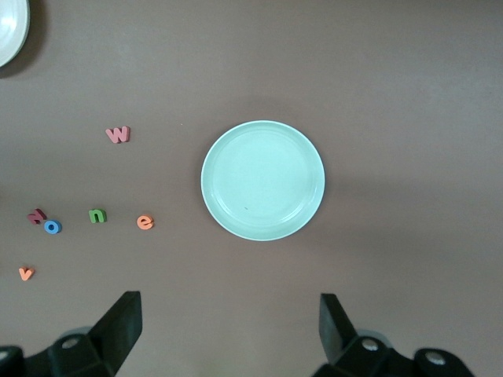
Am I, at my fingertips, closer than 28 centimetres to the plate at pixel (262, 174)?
No
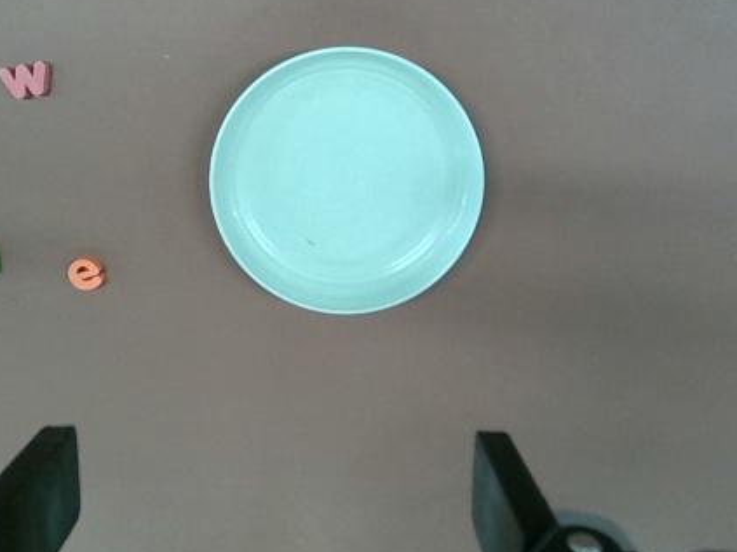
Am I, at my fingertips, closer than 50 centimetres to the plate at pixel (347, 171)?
Yes
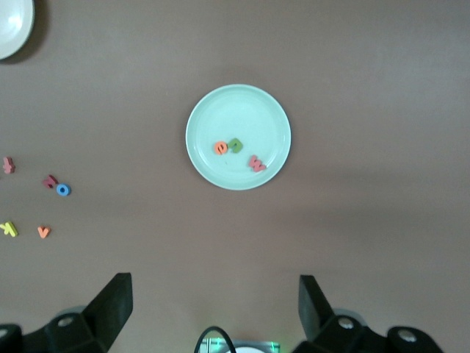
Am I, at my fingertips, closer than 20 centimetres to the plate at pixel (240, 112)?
No
